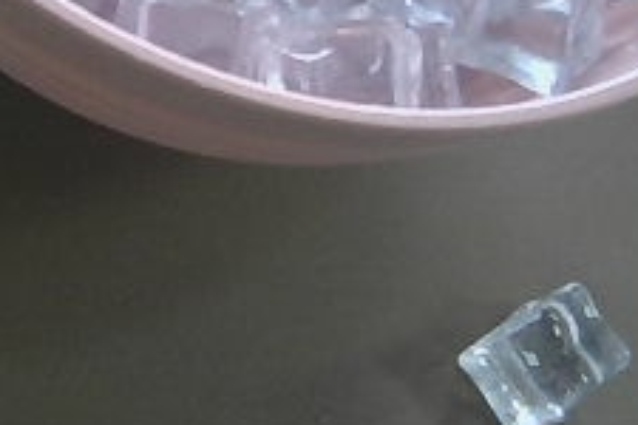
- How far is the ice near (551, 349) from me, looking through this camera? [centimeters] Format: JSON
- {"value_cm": 29.8}
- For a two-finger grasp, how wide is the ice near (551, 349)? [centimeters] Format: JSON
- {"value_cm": 2.5}
